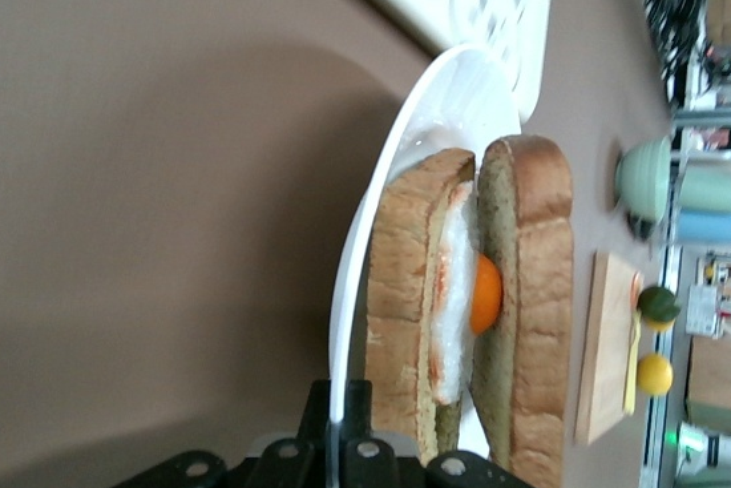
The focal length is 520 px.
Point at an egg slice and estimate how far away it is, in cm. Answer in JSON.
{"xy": [452, 339], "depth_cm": 18.4}
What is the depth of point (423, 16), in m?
0.265
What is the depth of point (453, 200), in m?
0.185
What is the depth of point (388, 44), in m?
0.250
